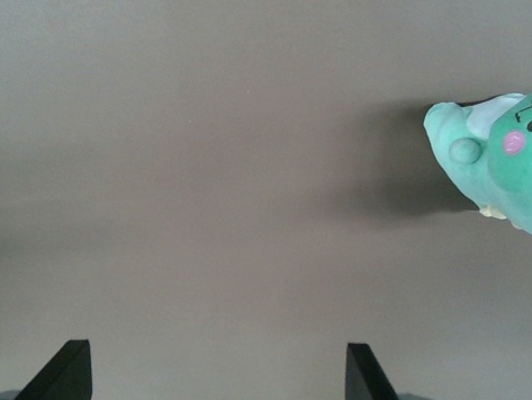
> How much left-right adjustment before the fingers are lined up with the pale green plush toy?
right: 20.9 centimetres
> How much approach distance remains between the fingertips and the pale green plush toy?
15.2 centimetres
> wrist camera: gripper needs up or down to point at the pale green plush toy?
up
